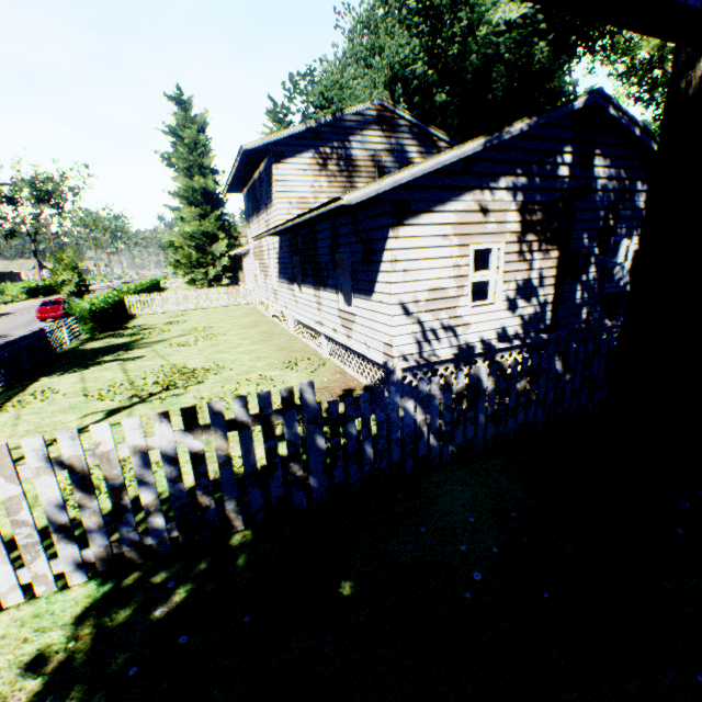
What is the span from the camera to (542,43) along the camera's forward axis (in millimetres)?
22109

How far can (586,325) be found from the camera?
407 inches

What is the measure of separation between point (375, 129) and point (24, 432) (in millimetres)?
17349

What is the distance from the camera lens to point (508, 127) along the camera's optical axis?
23.2ft

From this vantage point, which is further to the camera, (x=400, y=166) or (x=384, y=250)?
(x=400, y=166)

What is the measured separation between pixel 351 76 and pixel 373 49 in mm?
3365

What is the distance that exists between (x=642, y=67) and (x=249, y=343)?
39638mm

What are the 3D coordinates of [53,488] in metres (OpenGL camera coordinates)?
(-3.16, -1.46, -3.73)

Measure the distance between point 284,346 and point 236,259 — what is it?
31.2 meters

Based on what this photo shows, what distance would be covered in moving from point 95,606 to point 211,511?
1.41 meters

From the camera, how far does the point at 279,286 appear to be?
17.9 m

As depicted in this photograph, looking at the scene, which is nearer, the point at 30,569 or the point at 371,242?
the point at 30,569

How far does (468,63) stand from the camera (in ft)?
69.6

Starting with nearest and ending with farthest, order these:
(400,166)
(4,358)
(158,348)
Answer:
1. (4,358)
2. (158,348)
3. (400,166)

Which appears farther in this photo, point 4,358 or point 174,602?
point 4,358

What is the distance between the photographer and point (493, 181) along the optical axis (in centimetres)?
793

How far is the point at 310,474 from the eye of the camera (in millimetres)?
4945

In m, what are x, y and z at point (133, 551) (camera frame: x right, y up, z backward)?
(-2.60, -2.39, -4.20)

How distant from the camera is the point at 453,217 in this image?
773 centimetres

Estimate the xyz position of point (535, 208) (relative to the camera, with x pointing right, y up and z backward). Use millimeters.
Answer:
(4529, 3481, -8602)

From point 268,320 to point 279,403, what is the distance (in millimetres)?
13115

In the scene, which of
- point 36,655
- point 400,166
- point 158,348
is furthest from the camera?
point 400,166

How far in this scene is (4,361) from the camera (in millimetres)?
11898
